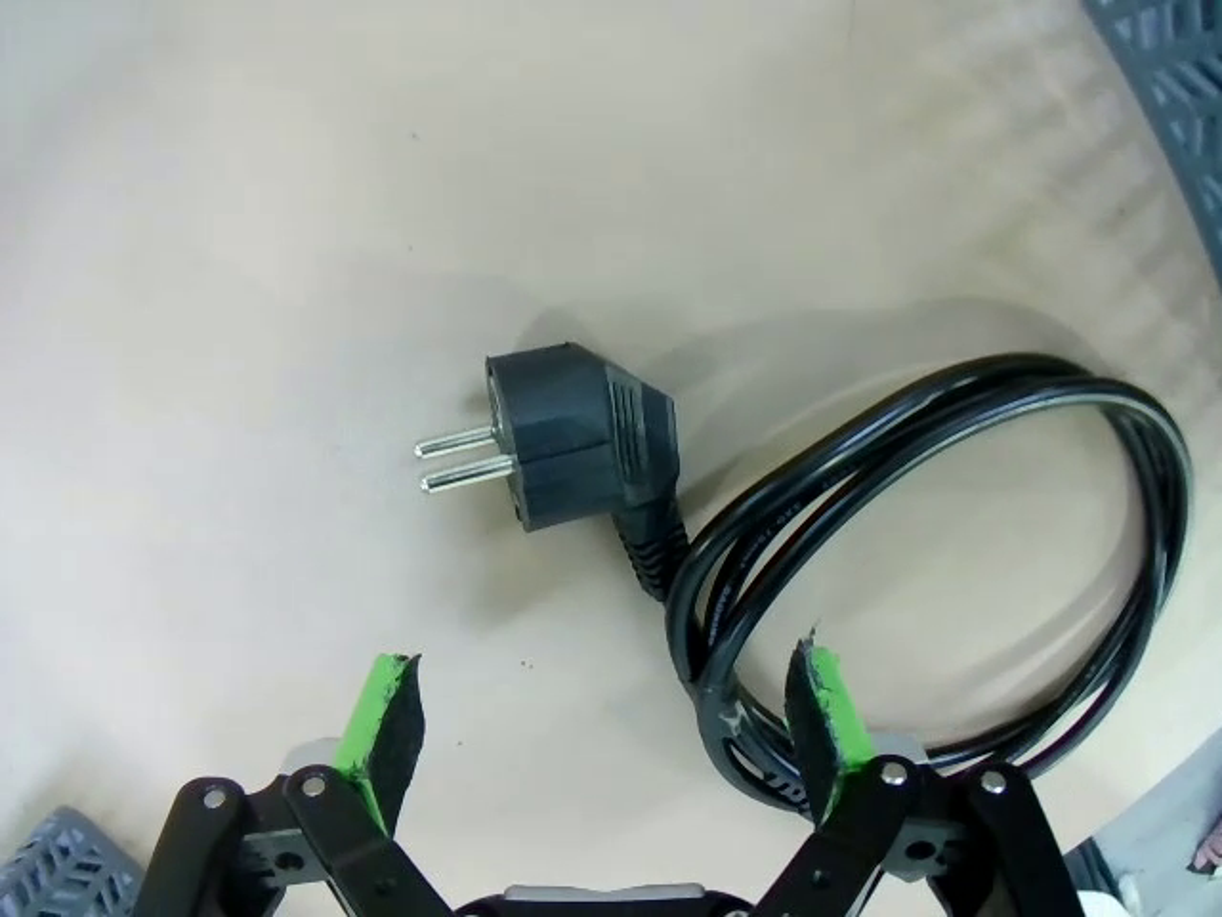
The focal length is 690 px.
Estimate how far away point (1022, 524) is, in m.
0.17
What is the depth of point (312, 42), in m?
0.13
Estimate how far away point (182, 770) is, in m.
0.20
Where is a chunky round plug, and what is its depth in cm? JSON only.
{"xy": [583, 438], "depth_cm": 13.5}
